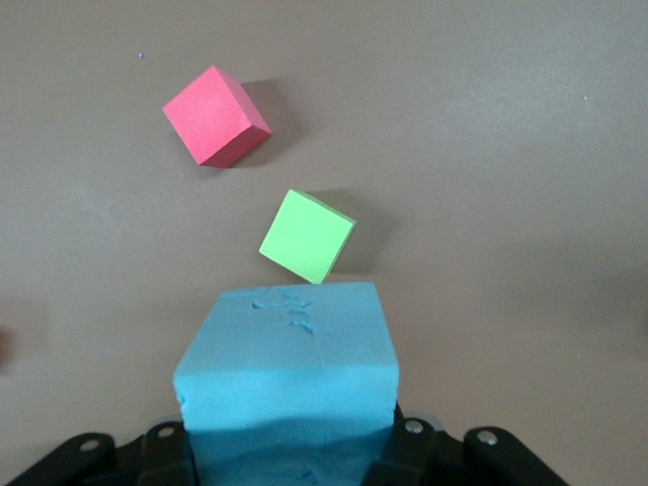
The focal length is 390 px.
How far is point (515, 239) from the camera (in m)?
0.353
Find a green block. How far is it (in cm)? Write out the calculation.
Position in the image: (309, 232)
Endpoints: (288, 269), (324, 203)
Apparent span = √((324 − 288)² + (269 − 203)²) = 75 px
Physical span ≈ 6.3 cm
Distance from the camera = focal length × physical span ÷ apparent span = 390 × 6.3 ÷ 75 = 32.8 cm
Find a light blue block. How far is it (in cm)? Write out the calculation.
Position in the image: (287, 375)
Endpoints: (174, 384), (397, 384)
Apparent span = 397 − 174 = 223 px
Physical span ≈ 6.0 cm
Distance from the camera = focal length × physical span ÷ apparent span = 390 × 6.0 ÷ 223 = 10.5 cm
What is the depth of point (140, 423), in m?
0.454
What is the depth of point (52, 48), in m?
0.411
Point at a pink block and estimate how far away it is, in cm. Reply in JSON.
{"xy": [215, 116], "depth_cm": 32.7}
